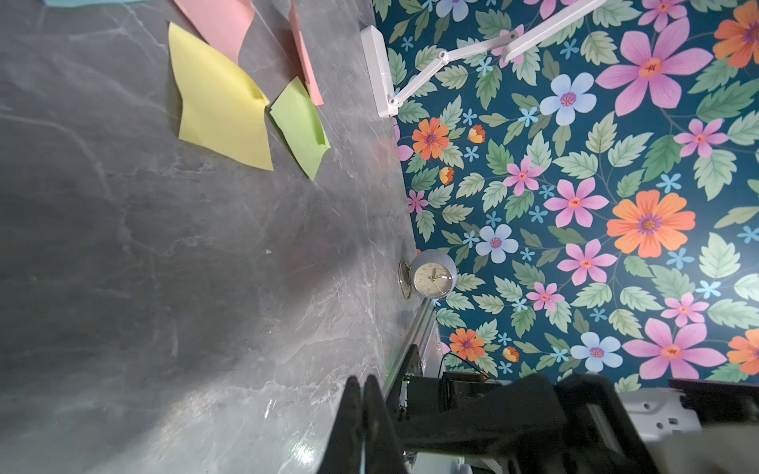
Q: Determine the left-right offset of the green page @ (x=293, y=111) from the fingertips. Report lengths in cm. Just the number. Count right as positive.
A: -7.4
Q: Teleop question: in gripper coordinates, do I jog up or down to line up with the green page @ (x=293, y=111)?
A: up
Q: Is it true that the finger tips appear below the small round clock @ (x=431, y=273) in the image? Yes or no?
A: Yes
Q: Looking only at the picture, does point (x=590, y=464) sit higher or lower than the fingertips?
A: Lower
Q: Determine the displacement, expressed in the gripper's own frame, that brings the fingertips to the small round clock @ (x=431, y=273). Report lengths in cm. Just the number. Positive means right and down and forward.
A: (11.9, 19.0, 35.1)
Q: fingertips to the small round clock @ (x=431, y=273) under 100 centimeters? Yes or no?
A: Yes
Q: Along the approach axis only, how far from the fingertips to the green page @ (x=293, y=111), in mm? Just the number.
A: 234
